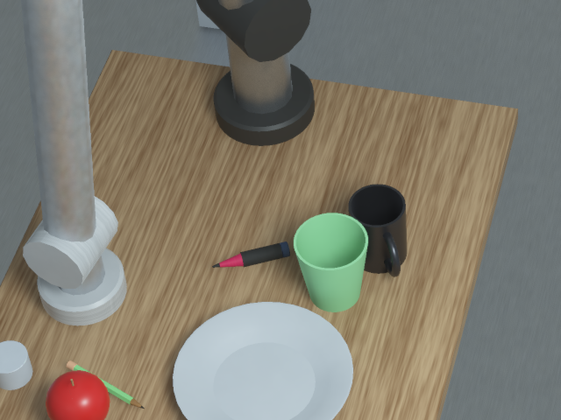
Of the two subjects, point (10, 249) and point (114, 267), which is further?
point (10, 249)

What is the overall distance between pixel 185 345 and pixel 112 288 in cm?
11.9

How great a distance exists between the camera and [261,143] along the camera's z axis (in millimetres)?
2284

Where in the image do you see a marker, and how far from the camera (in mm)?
[257, 255], 2154 mm

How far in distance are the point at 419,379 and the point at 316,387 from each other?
0.117m

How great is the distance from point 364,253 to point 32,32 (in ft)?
1.604

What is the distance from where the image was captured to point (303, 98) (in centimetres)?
229.5

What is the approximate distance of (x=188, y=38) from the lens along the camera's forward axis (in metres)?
3.605

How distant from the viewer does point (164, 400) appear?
2047mm

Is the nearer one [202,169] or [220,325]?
[220,325]

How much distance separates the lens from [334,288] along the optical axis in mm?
2065

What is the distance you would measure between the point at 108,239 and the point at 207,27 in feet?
5.224

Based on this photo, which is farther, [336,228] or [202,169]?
[202,169]

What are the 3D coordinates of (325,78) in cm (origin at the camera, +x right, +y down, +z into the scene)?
(8.8, -25.7, 350.4)

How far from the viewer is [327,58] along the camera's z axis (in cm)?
354.0

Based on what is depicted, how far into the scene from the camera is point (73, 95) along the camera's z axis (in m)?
1.845

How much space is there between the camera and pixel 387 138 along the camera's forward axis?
2.286 metres

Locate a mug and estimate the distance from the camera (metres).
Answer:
(381, 227), 2.079 metres

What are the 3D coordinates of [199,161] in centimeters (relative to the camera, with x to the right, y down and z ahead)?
(-10.3, -6.2, 228.4)
